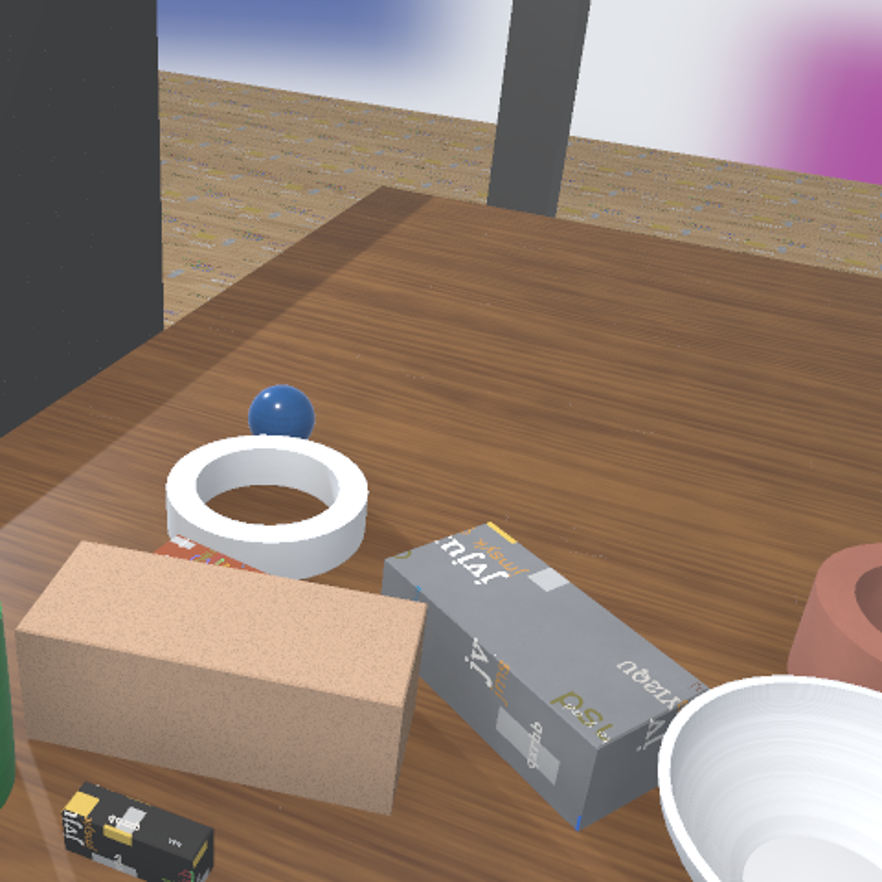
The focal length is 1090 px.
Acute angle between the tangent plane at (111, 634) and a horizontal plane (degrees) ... 0°
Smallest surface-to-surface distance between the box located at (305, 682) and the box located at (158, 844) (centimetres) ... 3 centimeters
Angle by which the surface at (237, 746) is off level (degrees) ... 90°
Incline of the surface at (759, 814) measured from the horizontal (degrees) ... 42°
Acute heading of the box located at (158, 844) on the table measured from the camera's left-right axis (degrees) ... 17°
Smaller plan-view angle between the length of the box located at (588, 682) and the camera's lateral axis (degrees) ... 52°
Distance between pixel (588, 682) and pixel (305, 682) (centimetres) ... 11 centimeters
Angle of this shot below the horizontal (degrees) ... 29°
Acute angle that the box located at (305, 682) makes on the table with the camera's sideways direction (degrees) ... 8°
